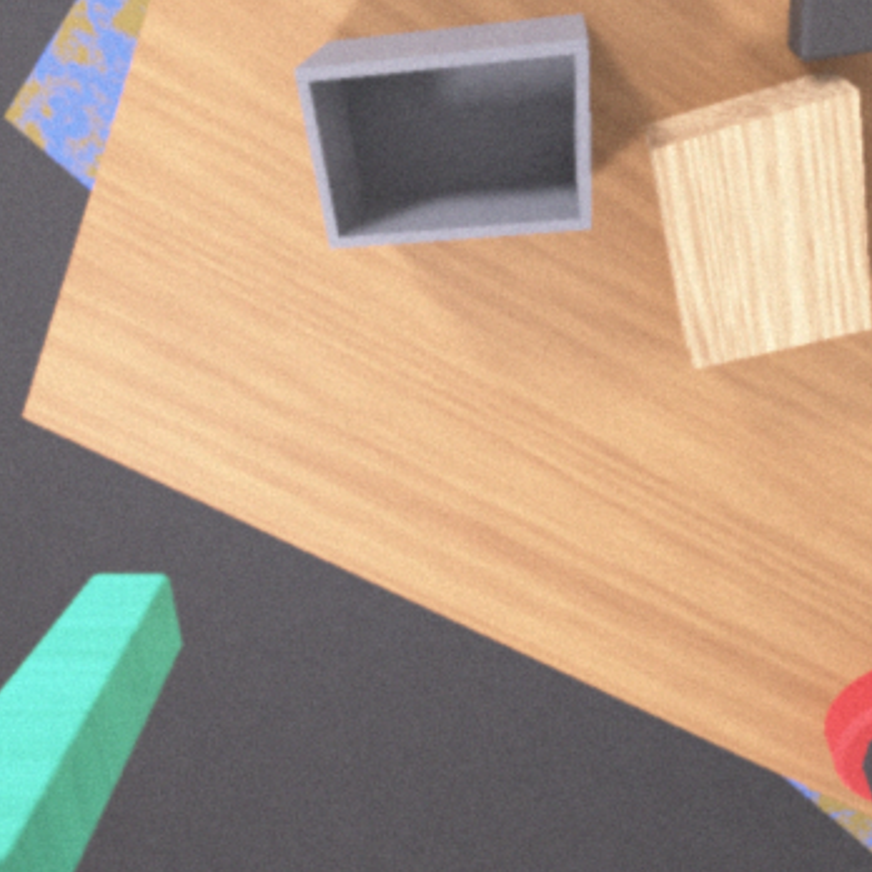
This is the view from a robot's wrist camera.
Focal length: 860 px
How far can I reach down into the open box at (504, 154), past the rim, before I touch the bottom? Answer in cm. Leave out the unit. 3.8
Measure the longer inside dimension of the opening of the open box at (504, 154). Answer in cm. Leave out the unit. 6.7
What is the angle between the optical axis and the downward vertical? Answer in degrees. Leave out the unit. 34
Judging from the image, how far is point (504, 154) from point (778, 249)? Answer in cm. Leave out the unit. 8.6
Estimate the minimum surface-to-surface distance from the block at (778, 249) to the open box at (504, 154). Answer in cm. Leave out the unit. 1.8
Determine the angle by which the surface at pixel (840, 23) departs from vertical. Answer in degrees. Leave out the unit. 90
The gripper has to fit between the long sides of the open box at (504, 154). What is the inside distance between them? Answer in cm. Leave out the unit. 4.1
